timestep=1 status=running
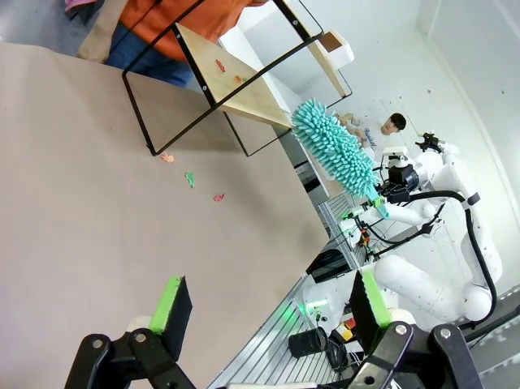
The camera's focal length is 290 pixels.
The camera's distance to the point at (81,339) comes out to 24.1 cm.
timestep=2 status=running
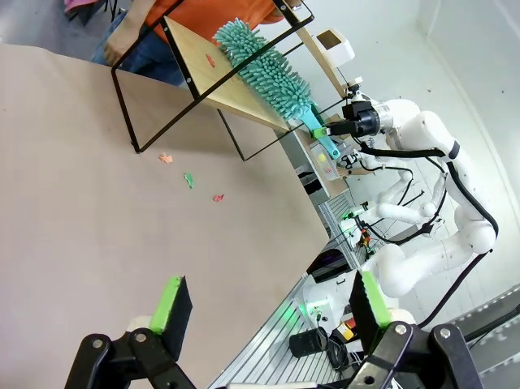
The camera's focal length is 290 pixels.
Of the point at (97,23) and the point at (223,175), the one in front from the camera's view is the point at (223,175).
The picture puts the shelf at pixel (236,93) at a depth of 53.6 cm.
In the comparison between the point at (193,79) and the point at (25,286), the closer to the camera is the point at (25,286).
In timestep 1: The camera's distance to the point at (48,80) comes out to 34.3 cm.
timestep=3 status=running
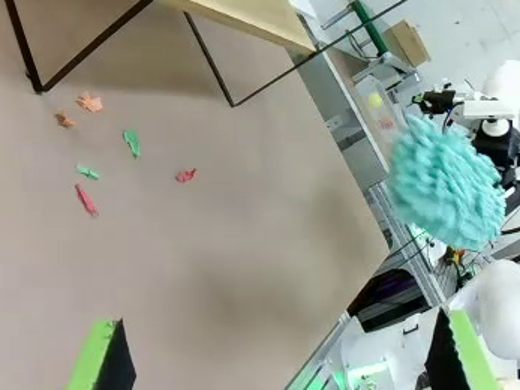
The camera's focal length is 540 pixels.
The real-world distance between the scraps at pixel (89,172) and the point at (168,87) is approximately 24.6 cm.
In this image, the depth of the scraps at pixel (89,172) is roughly 49.2 cm.
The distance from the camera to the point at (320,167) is 108.8 cm.
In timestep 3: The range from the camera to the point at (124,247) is 48.3 cm.
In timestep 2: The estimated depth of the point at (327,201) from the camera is 222.7 cm.
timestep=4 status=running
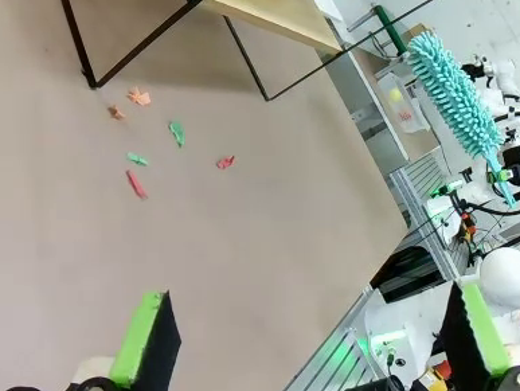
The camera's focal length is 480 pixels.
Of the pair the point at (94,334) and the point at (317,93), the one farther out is the point at (317,93).
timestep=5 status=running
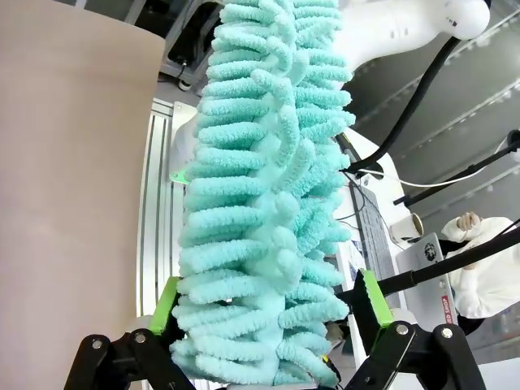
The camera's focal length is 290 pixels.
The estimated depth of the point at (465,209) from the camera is 186.7 cm.
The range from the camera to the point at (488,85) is 166.6 cm.
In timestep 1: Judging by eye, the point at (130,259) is 35.7 cm from the camera.
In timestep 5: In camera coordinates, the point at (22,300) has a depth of 25.1 cm.
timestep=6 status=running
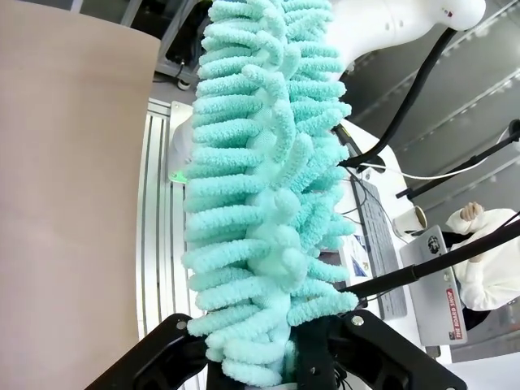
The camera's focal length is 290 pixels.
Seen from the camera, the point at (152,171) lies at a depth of 60.5 cm.
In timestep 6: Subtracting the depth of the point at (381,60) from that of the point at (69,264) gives -197.3 cm.
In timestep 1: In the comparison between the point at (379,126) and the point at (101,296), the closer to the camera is the point at (101,296).
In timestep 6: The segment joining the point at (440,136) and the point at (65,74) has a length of 241.6 cm.
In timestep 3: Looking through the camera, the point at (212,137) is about 74.1 cm away.
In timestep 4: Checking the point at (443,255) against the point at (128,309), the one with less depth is the point at (128,309).
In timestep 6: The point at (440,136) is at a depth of 202.5 cm.
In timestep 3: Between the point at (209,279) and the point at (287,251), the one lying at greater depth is the point at (287,251).
